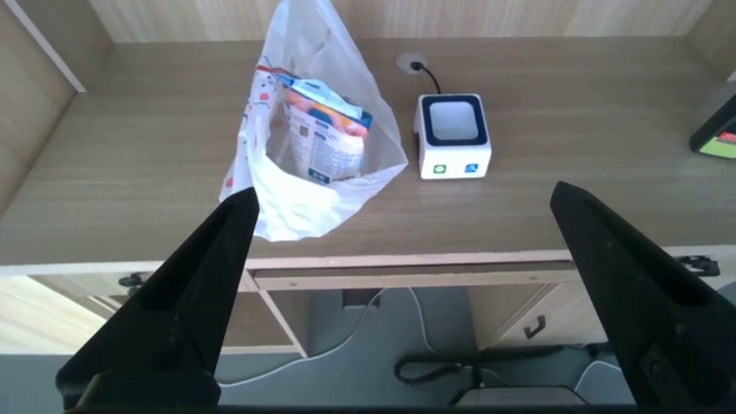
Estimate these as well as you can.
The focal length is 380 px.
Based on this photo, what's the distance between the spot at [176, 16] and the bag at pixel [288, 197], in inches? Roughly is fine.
about 20 inches
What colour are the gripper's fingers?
The gripper's fingers are black.
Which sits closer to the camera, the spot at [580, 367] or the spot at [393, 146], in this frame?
the spot at [393, 146]
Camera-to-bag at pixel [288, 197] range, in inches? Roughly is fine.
about 17 inches
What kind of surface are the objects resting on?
A wooden counter or desk
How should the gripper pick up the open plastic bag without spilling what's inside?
Gather the top edges together, grip them gently and lift straight up, keeping the opening upward.
